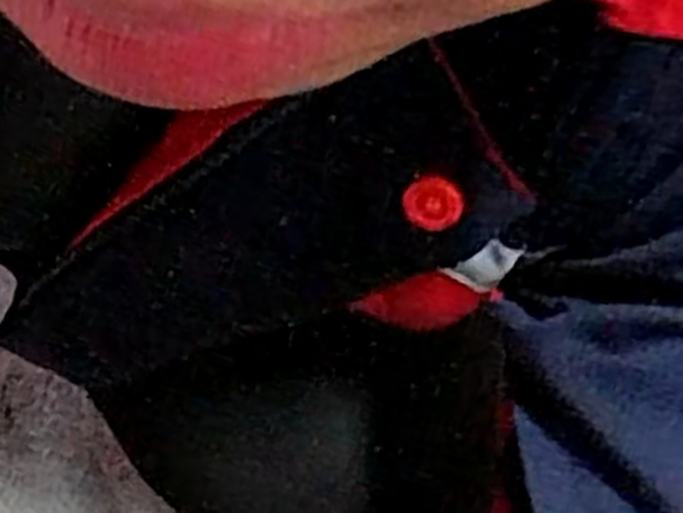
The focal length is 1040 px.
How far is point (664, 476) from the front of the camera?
0.202m

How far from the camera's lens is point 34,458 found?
0.742 metres

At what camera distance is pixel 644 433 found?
207 mm

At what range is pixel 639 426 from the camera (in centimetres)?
20.8

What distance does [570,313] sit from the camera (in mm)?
224
